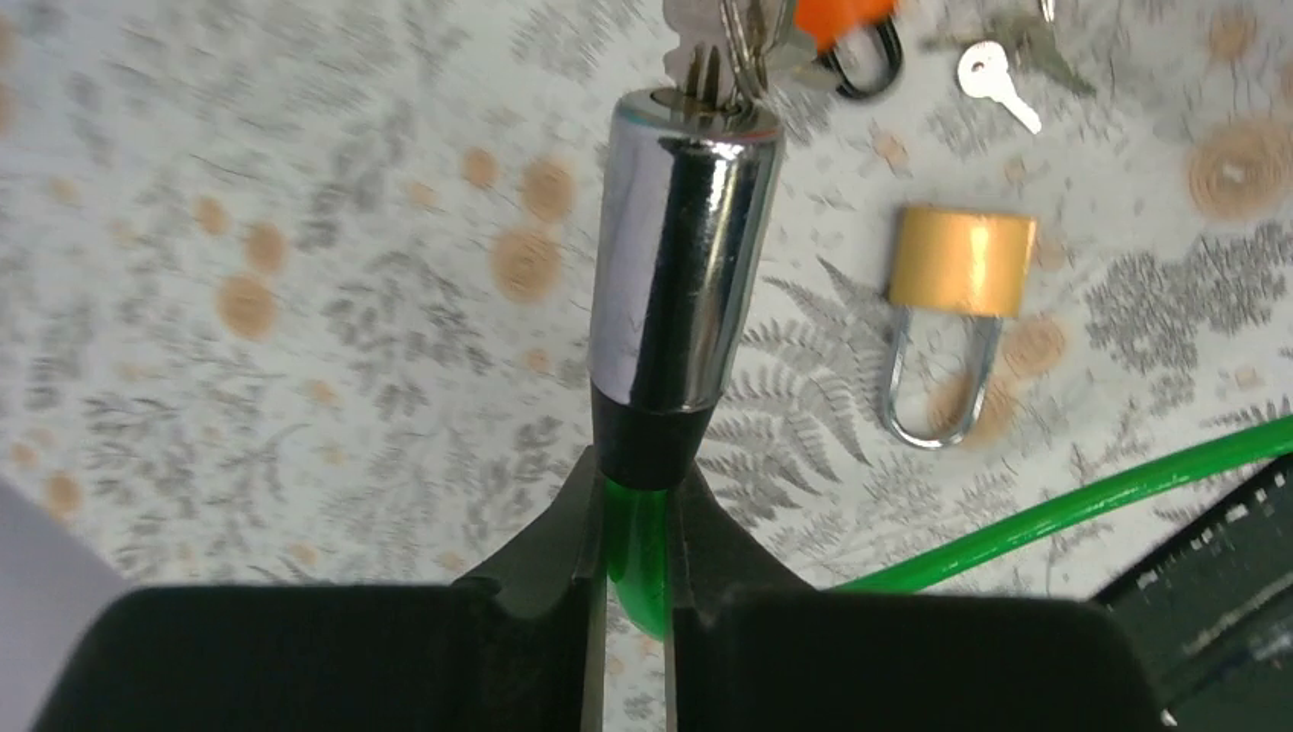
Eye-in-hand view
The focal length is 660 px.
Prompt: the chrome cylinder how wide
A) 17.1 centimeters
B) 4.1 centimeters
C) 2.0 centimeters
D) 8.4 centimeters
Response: C) 2.0 centimeters

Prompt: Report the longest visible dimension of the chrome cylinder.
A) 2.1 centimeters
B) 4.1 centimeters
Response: B) 4.1 centimeters

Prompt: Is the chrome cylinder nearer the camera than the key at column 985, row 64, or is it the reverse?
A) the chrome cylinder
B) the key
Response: A) the chrome cylinder

